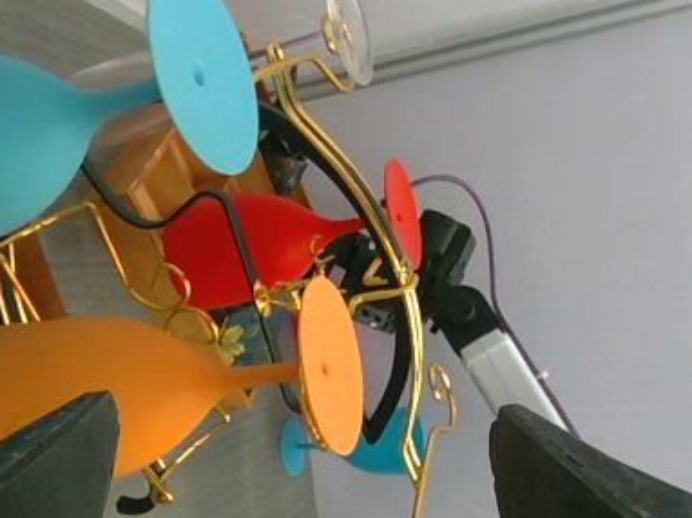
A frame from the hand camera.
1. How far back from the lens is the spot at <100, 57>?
64.4 cm
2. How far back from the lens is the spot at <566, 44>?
93.5 cm
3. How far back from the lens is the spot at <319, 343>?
29.0 cm
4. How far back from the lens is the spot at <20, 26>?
55.0 cm
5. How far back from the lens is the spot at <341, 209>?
102.0 cm
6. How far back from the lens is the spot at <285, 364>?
29.6 cm
